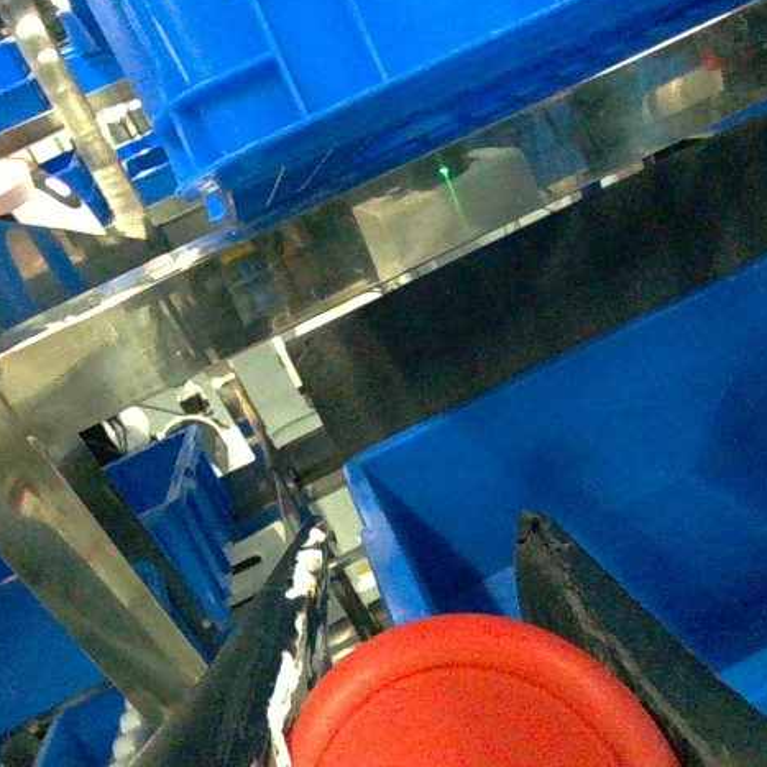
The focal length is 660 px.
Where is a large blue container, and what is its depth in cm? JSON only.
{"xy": [705, 536], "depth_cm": 55.5}
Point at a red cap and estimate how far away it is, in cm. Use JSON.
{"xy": [463, 688], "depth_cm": 6.6}
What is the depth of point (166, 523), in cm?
74.7
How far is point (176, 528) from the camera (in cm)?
75.7
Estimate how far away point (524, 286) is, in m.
0.566
